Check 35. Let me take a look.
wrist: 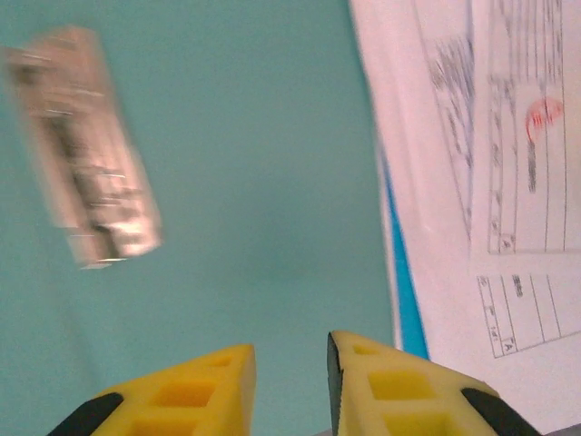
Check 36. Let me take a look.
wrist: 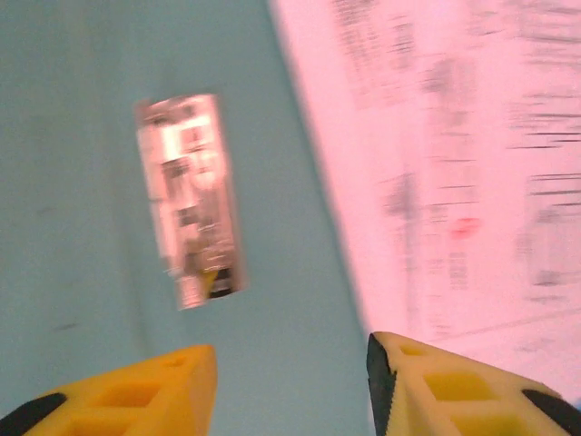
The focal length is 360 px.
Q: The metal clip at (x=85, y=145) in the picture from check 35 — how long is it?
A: At its longest, the metal clip at (x=85, y=145) in the picture from check 35 measures roughly 0.101 meters.
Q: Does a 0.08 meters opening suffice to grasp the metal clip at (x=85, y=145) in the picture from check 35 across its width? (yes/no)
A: Yes
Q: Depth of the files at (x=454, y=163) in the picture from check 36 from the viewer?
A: From the look of it, the files at (x=454, y=163) in the picture from check 36 is 0.211 meters from the camera.
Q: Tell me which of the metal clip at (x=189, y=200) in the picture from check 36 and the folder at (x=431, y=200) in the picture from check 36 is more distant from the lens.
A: From the camera's viewpoint, the farther of the metal clip at (x=189, y=200) in the picture from check 36 and the folder at (x=431, y=200) in the picture from check 36 is the folder.
